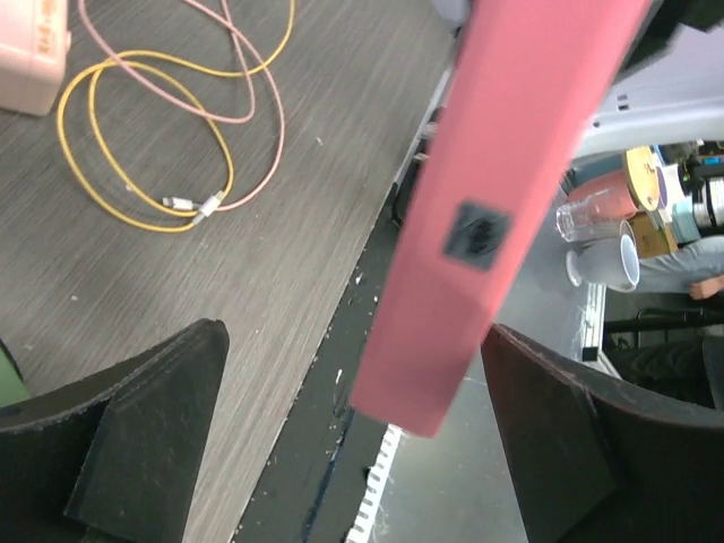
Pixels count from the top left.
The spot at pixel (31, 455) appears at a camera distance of 2.4 in.
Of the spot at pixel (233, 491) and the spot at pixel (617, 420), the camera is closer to the spot at pixel (617, 420).
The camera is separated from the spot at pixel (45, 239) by 10.1 in.
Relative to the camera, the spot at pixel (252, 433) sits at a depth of 12.8 in.
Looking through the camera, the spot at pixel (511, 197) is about 4.0 in away.
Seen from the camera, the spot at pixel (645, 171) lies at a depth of 30.3 in.
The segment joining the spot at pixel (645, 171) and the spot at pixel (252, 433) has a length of 30.9 in.
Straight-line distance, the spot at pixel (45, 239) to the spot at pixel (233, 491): 8.0 in.
